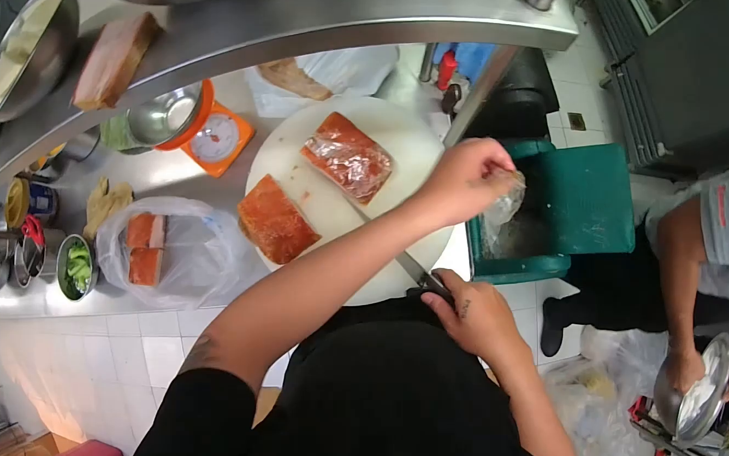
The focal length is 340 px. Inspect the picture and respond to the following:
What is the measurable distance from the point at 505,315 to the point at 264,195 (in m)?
0.39

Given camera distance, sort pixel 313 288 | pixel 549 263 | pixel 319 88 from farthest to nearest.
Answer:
pixel 549 263
pixel 319 88
pixel 313 288

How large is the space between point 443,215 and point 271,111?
39.7 cm

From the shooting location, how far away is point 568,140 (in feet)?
4.90

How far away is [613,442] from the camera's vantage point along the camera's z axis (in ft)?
2.98

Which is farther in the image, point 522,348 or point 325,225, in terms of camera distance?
point 325,225

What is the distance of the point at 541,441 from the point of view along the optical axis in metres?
0.32

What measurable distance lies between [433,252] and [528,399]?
27.1 centimetres

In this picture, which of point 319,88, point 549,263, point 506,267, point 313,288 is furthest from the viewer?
point 506,267

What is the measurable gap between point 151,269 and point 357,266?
0.52 meters

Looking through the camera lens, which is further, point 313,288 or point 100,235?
point 100,235

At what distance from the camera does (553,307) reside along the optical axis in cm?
130.1

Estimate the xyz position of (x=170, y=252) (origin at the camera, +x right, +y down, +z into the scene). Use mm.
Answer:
(-442, 47, 676)

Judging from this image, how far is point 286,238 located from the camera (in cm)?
52.0

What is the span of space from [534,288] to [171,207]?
1.47 meters

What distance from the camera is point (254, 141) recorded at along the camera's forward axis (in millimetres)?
690

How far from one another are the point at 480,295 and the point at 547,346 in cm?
128.3

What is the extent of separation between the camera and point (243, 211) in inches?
20.26

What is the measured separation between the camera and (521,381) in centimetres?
35.5

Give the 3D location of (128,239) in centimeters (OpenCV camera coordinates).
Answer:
(-55.0, 1.2, 64.9)

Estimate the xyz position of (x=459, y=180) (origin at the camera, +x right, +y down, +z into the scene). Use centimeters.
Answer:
(10.3, -5.3, 35.7)

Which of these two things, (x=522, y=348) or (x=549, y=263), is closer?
(x=522, y=348)

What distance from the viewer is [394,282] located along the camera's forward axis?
1.804 feet
